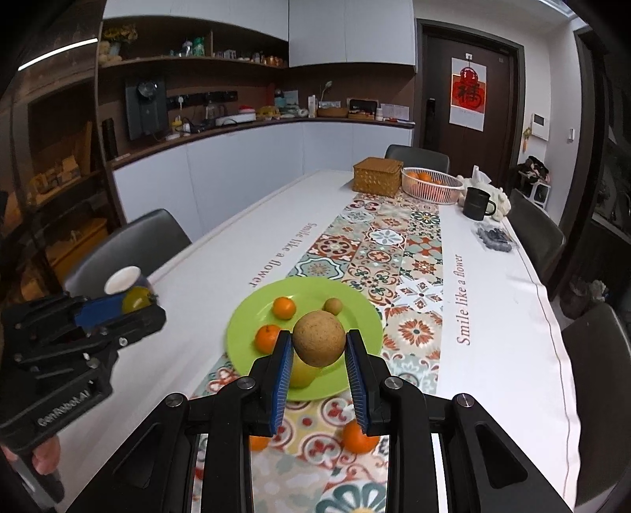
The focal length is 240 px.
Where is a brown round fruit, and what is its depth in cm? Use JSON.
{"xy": [318, 338], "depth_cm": 10.6}
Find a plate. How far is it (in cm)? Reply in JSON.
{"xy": [363, 319], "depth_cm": 34.6}
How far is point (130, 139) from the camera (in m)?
0.872
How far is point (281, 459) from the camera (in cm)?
20.0
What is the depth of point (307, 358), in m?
0.109
